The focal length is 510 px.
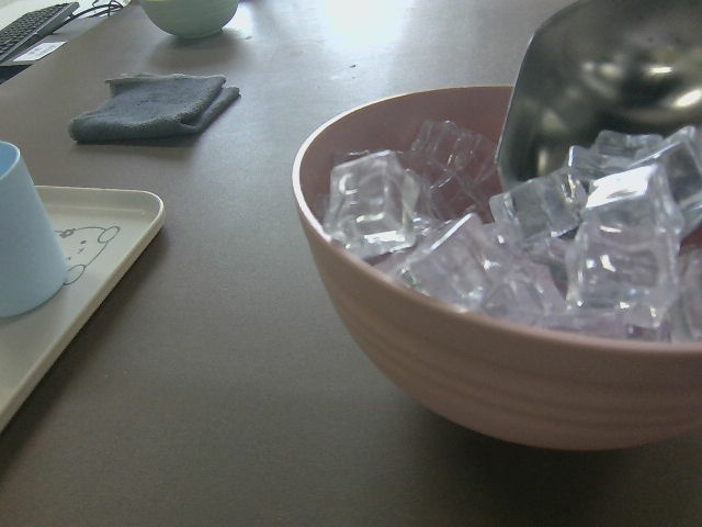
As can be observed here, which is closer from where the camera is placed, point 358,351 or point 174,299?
point 358,351

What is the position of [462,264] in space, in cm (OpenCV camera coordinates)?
(3.5, -0.1, 16.1)

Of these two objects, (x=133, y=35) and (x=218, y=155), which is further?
(x=133, y=35)

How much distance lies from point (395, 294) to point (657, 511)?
0.152 metres

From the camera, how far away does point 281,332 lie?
281 millimetres

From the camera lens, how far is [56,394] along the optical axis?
264 mm

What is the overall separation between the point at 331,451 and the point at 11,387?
176 millimetres

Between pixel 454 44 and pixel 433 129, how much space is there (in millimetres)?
365

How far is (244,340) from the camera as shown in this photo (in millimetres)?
279

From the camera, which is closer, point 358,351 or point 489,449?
point 489,449

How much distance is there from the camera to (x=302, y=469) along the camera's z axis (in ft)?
0.727

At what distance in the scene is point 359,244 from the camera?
0.188 m

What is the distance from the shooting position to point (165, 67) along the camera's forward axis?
610 mm

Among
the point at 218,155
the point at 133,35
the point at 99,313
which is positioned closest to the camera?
the point at 99,313

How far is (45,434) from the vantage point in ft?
0.811

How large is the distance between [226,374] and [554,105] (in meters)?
0.207

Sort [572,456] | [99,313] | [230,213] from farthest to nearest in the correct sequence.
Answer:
[230,213] > [99,313] > [572,456]

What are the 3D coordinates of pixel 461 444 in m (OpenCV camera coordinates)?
(0.048, 0.077, 0.223)

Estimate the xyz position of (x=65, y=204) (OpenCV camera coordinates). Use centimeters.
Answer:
(-22.2, -4.8, 39.5)

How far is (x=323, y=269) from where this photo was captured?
16.2 cm

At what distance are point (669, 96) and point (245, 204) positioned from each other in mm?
269

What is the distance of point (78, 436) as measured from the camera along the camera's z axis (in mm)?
244

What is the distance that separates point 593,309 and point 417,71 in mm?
437
